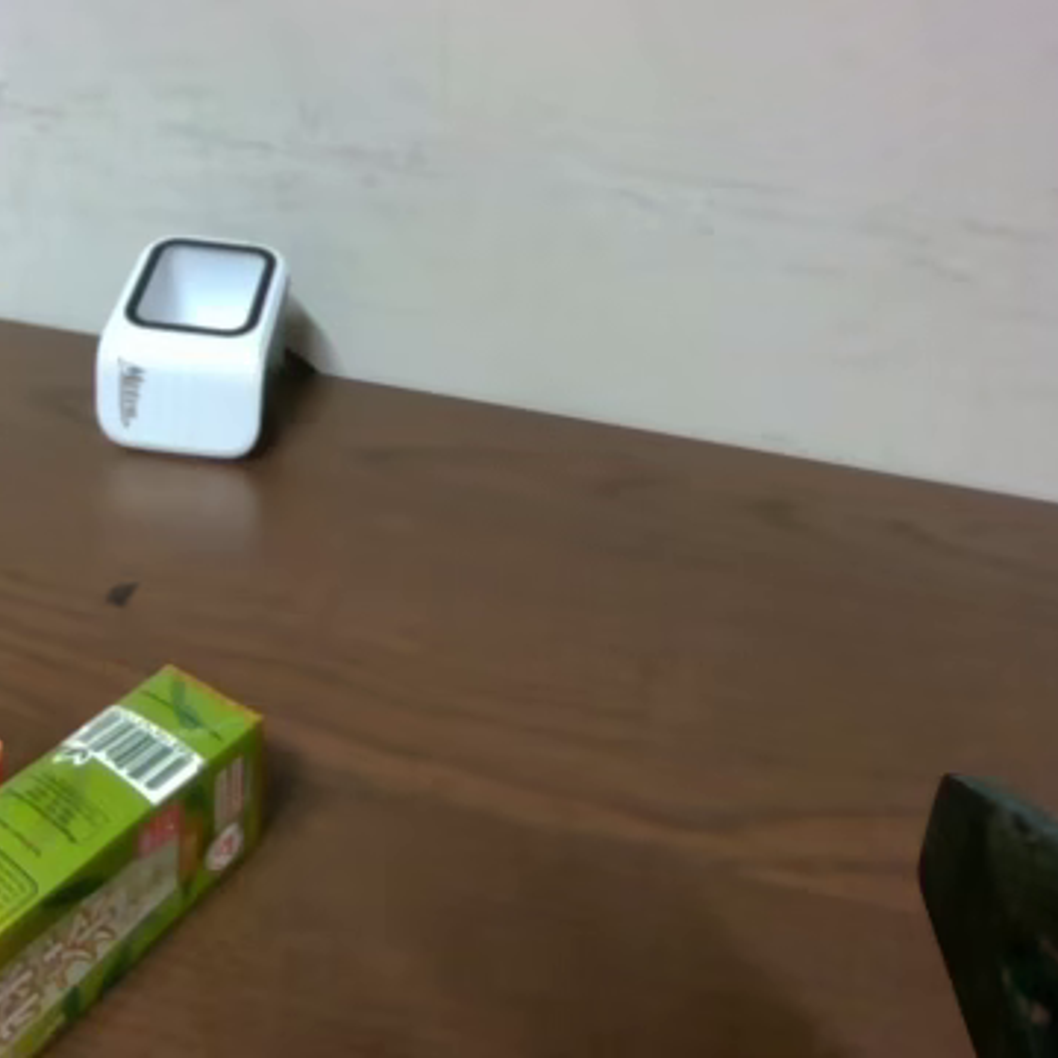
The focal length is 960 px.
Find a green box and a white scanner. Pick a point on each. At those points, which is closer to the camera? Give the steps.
Green box: at (110, 836), depth ≈ 22.1 cm
White scanner: at (192, 327), depth ≈ 48.6 cm
Depths: 22.1 < 48.6
Answer: green box
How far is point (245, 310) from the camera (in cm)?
50.3
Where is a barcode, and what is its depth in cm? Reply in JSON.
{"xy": [133, 747], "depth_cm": 24.5}
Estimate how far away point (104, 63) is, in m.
0.55
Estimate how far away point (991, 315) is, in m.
0.51
